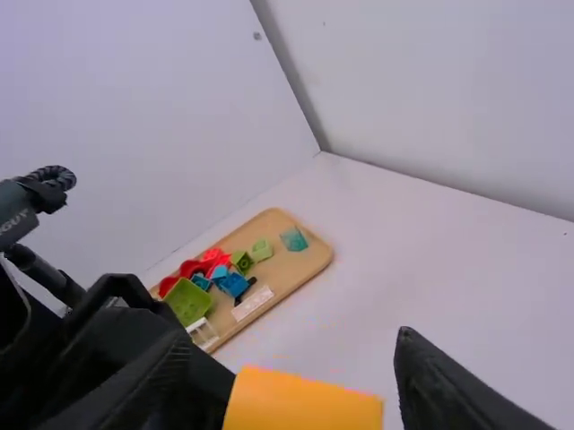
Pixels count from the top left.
estimated depth of the point at x=548, y=270: 36.0 cm
the point at x=247, y=73 observed depth: 76.6 cm
depth of the point at x=364, y=38: 54.4 cm
